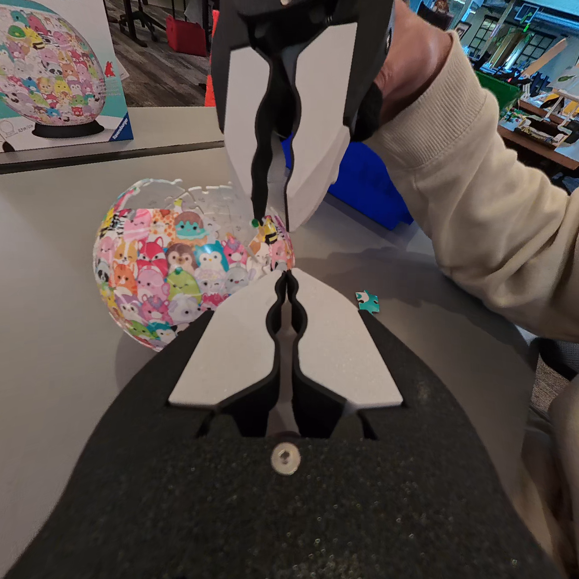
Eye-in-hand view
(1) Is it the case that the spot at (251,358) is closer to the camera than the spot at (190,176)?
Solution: yes
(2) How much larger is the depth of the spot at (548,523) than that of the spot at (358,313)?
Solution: 0.110 metres
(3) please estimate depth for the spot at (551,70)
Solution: 2.865 metres
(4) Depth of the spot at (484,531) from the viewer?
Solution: 0.040 metres
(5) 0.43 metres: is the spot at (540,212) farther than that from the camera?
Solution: no
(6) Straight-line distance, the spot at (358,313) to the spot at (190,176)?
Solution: 0.372 metres
